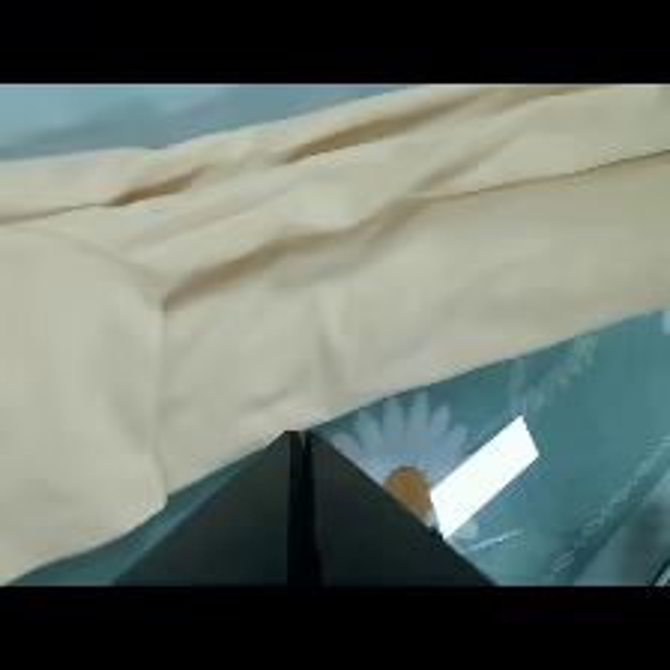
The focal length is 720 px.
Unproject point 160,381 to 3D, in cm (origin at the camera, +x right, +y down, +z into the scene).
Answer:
(-7.1, 1.6, 33.6)

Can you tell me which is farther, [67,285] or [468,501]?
[468,501]

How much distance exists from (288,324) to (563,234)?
0.210 meters

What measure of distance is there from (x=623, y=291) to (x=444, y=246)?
0.156 m

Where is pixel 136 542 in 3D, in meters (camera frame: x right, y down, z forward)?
(-0.079, 0.089, 0.324)

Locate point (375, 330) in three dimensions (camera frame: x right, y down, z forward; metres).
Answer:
(0.036, -0.009, 0.406)

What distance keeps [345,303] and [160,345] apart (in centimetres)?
11.0

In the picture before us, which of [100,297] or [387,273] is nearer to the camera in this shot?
[100,297]

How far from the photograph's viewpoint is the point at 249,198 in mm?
370

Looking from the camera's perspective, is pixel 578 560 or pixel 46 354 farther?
pixel 578 560

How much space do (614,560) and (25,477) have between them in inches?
15.66

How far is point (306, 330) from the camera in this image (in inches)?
15.06

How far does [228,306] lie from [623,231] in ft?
0.981

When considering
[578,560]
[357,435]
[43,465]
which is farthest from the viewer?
[578,560]

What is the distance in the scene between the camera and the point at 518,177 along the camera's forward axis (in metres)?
0.457

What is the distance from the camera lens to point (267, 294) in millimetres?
372

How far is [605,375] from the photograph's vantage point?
512mm

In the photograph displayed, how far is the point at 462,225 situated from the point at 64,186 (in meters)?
0.234

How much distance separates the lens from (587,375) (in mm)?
501

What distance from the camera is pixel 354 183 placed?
1.325 ft

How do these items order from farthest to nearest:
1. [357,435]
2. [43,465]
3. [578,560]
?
1. [578,560]
2. [357,435]
3. [43,465]

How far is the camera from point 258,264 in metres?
0.370

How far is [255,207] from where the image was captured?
1.219ft
